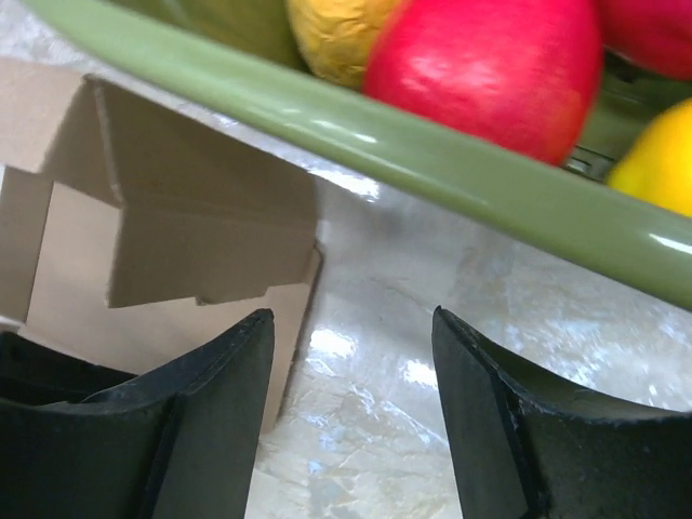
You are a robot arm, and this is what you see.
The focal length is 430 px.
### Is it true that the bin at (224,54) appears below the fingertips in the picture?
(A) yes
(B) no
(B)

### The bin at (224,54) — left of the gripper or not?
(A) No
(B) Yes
(B)

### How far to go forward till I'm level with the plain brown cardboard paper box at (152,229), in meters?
0.012 m.

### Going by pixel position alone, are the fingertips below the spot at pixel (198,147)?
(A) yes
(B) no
(A)

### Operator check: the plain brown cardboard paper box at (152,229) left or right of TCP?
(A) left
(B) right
(A)

